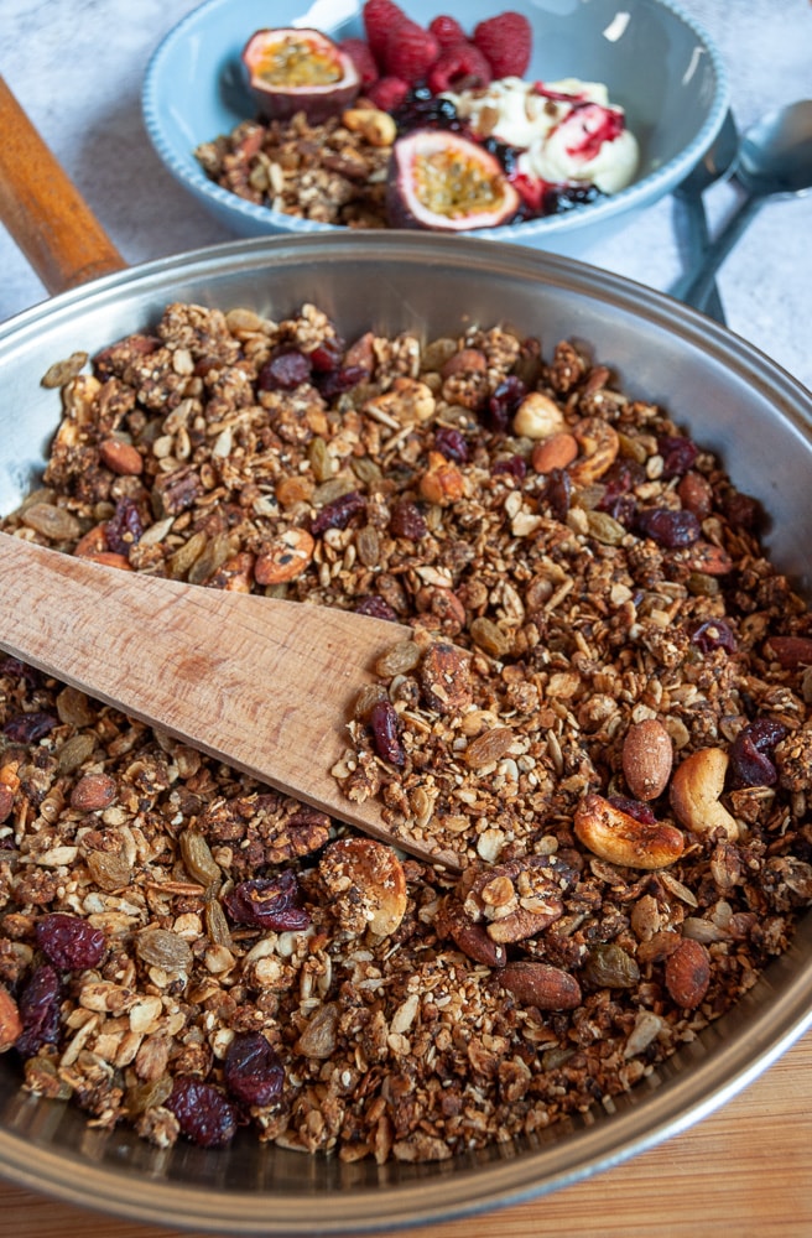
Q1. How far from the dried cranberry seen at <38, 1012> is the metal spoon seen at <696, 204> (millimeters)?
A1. 447 millimeters

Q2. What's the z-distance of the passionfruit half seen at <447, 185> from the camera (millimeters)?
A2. 634 millimeters

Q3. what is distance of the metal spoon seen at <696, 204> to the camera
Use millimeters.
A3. 679 millimeters

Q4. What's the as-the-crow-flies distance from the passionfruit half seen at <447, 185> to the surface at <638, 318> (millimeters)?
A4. 154 millimeters

